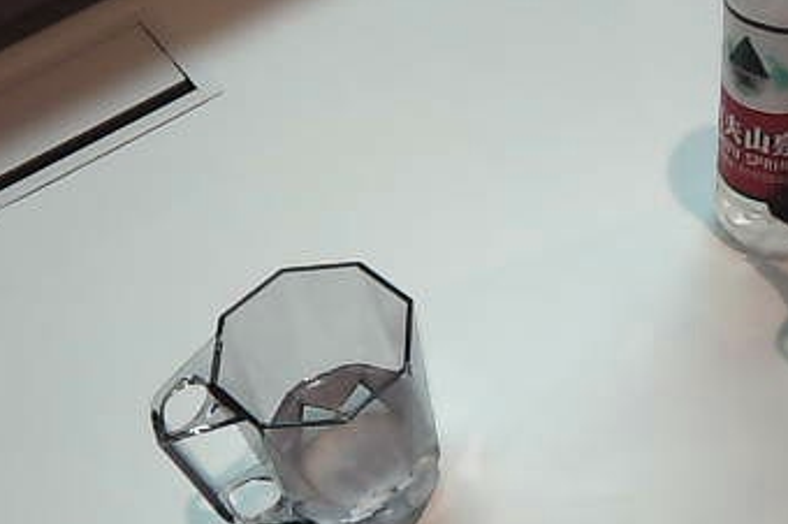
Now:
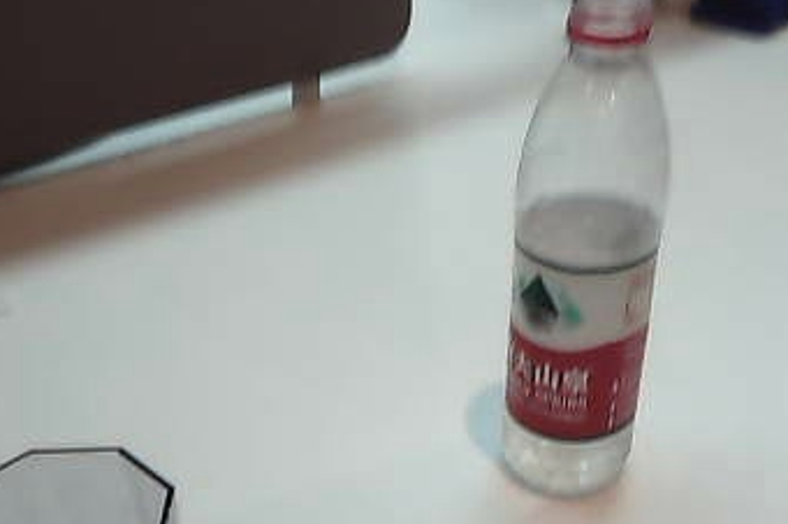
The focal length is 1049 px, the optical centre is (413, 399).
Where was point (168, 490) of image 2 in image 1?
[408, 302]
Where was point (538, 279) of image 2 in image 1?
[747, 41]
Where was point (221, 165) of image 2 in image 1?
out of view
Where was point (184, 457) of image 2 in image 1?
[403, 237]
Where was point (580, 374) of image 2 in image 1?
out of view
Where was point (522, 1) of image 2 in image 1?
out of view
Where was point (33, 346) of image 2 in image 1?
[250, 129]
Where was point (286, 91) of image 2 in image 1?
out of view
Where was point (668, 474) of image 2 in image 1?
out of view
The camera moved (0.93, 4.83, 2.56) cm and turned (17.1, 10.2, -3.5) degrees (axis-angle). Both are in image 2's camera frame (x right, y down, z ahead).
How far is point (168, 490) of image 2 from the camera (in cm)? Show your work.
Same point in image 1: (408, 302)
Lens distortion: small
Without the rotation = (408, 302) rotated by (-17.1, -10.2, 3.5) degrees = (212, 614)
Shift in y = 614 − 490 = 124 px
Pixels from centre = 614 − 399 = 215 px
Depth = (focal length × move down − pixels from centre × move ahead) ÷ shift = (1049 × 4.83 − 215 × 2.56) ÷ 124 = (5066.67 − 550.4) ÷ 124 = 4516.27 ÷ 124 = 36.4 cm
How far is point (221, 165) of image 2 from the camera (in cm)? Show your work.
Same point in image 1: out of view, so can't triangulate
Estimated depth ≈ 78.8 cm
